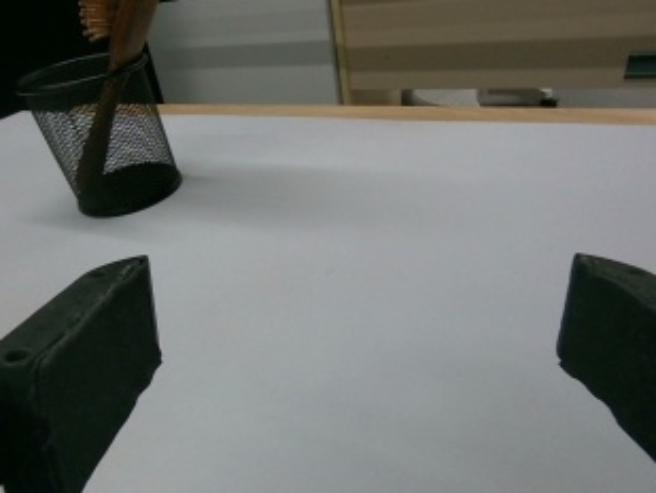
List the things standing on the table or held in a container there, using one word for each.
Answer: Holder, brush
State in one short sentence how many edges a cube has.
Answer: A cube has twelve edges.
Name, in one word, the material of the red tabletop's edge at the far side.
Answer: White (the tabletop isn't red; its far edge looks like wood)
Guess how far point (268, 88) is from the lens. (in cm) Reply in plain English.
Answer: Close to 162.1 centimetres.
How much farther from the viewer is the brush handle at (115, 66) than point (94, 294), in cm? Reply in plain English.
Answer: About 22.0 centimetres.
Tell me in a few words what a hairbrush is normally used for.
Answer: Brushing and detangling hair
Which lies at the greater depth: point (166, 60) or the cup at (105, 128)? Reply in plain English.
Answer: Point (166, 60) is the farther one.
